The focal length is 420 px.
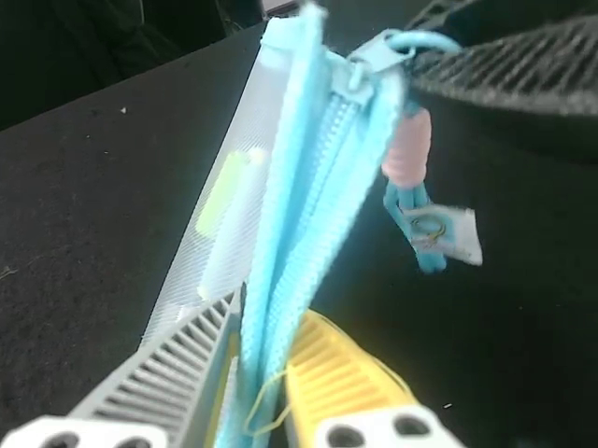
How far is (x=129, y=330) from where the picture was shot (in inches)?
10.59

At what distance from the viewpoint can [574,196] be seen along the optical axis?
0.852 feet

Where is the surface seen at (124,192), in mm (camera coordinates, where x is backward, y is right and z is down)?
(-343, -132, -20)

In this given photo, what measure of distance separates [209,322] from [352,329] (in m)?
0.150

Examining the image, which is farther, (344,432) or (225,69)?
(225,69)

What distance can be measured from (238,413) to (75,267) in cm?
24.3

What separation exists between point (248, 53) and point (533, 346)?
0.337 meters

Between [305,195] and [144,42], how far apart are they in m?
0.683

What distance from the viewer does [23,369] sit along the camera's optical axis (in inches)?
10.75

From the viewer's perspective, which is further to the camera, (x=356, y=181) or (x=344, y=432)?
(x=356, y=181)

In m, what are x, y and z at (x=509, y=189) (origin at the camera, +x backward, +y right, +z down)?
(-0.273, 0.141, -0.018)

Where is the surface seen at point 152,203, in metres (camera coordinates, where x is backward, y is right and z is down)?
(-0.329, -0.105, -0.011)

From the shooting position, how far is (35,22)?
59.3 cm

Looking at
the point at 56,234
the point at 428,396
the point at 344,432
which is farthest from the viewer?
the point at 56,234

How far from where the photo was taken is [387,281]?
0.255 m

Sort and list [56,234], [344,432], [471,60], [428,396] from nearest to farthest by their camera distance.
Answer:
[344,432]
[471,60]
[428,396]
[56,234]

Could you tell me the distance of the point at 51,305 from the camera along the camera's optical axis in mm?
296

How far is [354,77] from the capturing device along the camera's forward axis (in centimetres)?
10.9

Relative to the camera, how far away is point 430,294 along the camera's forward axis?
246 millimetres

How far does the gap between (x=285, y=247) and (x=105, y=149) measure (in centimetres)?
31.5

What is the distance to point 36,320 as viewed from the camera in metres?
0.292

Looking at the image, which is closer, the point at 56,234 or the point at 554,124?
the point at 554,124

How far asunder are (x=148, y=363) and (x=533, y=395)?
198mm
